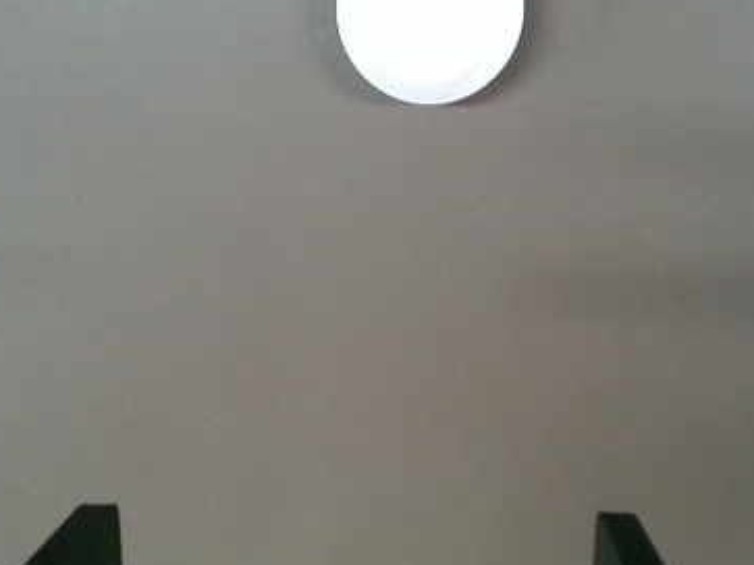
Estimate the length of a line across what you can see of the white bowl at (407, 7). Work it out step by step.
Actual size ≈ 12.4 cm
Opposite edges: (337, 7), (522, 7)
Size in pixels = 522 - 337 = 185 px
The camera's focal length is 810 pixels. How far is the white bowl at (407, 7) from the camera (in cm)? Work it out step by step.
Depth = focal length · actual size / size in pixels = 810 · 12.4 / 185 = 54.3 cm
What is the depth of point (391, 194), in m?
0.592
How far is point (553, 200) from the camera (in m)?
0.582
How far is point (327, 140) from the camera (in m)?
0.586
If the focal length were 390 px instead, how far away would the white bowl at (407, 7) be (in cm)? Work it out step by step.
Depth = focal length · actual size / size in pixels = 390 · 12.4 / 185 = 26.1 cm
